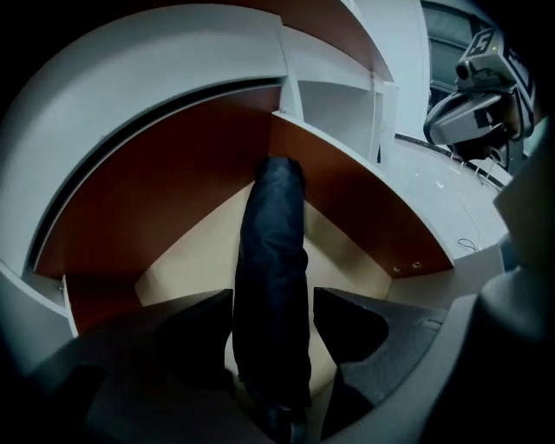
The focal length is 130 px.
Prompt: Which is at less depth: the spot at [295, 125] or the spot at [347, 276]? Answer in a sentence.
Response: The spot at [295, 125] is nearer.

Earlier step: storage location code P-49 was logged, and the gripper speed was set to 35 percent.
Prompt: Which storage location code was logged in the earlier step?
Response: P-49

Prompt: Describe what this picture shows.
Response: A gripper is over an open drawer with reddish-brown sides and a pale bottom, with a long dark fabric-covered object between its fingers and white furniture around it.

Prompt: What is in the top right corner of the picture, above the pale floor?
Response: It is a grey and black piece of machinery that looks like part of a robot arm.

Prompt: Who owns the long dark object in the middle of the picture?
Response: Can't tell from the photo.

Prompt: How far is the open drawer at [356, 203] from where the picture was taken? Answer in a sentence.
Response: It's roughly 131 millimeters from the lens.

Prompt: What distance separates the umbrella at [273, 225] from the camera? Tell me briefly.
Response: Looks like 101 millimeters.

